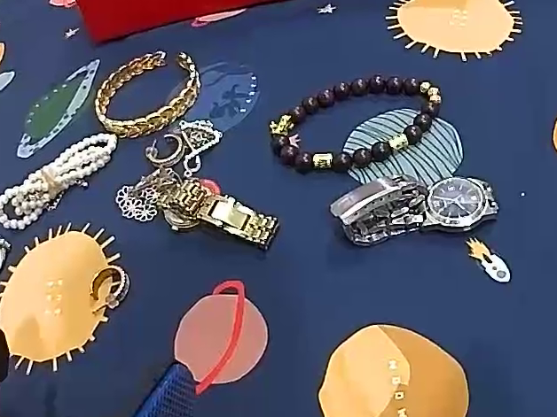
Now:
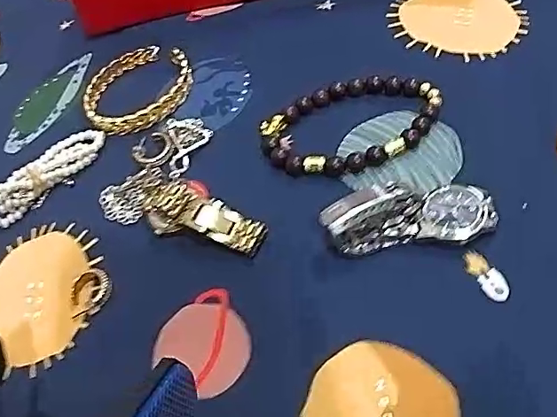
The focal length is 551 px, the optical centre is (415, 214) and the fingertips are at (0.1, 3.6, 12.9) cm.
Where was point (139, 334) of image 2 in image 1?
[159, 326]
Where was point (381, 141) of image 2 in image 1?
[385, 137]
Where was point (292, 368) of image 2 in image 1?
[308, 352]
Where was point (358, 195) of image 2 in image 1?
[366, 188]
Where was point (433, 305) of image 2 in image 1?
[439, 288]
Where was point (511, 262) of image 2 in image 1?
[511, 248]
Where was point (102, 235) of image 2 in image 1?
[118, 233]
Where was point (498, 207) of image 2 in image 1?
[497, 196]
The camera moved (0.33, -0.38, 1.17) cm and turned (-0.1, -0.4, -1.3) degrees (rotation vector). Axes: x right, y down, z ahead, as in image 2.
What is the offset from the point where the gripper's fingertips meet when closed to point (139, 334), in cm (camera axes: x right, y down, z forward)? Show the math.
Same point in image 1: (159, 326)
Lens distortion: too large to triangulate
Estimated depth ≈ 17.2 cm
Right of the camera ≈ -9.6 cm
Down from the camera ≈ 4.2 cm
Offset = (right, down, depth) − fingertips = (-9.6, 4.2, 17.2) − (0.1, 3.6, 12.9) = (-9.7, 0.6, 4.3) cm
Would the fingertips close on that exact spot? no
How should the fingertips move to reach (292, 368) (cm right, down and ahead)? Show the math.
Same point in image 1: (308, 352)
Lens distortion: too large to triangulate
Estimated depth ≈ 16.5 cm
Right of the camera ≈ -3.9 cm
Down from the camera ≈ 4.8 cm
Offset = (right, down, depth) − fingertips = (-3.9, 4.8, 16.5) − (0.1, 3.6, 12.9) = (-4.0, 1.2, 3.6) cm
Would the fingertips close on that exact spot? no
